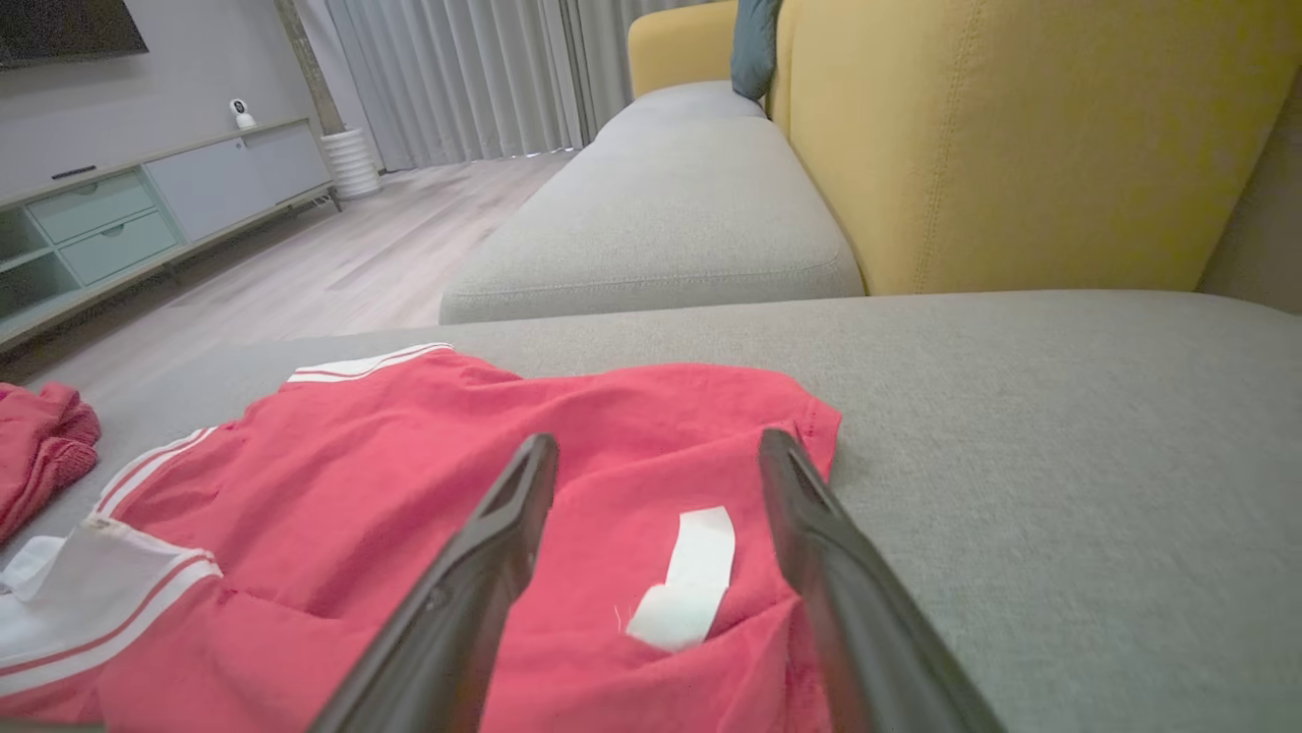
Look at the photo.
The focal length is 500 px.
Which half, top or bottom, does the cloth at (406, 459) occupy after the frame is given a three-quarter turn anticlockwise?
top

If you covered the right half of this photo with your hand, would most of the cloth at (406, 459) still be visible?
yes

